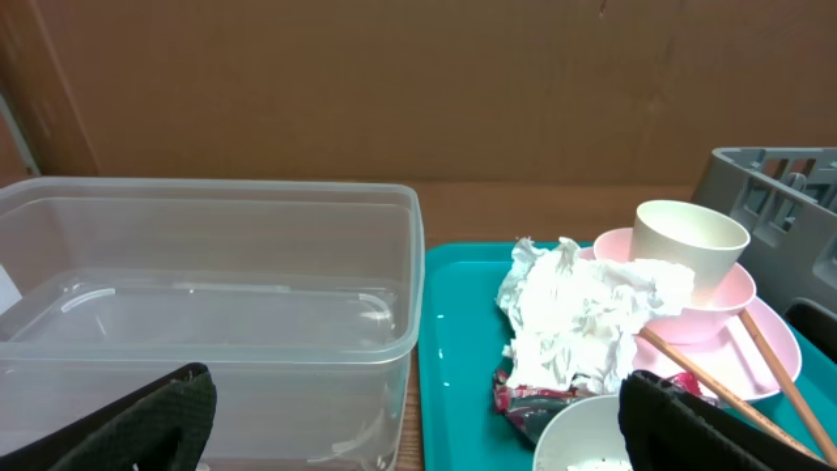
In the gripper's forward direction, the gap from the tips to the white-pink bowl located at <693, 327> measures 17.1 centimetres.
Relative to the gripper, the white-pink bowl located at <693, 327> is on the right.
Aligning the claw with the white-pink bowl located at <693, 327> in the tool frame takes 19.6 centimetres right and 11.9 centimetres down.
